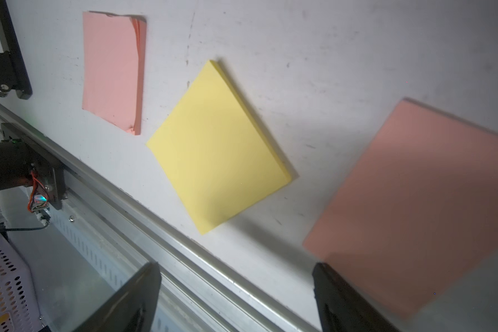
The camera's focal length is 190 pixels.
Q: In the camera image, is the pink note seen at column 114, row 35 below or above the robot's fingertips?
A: Above
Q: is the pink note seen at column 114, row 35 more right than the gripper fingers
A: No
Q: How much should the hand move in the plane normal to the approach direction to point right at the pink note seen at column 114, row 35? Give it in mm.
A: 89 mm left, 107 mm up
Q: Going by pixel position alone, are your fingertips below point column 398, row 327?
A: No
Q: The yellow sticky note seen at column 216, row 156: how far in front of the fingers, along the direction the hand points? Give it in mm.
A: 45 mm
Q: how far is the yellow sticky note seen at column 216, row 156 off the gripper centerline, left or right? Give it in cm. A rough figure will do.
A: 1 cm left
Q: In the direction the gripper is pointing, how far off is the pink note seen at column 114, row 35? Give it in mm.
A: 104 mm
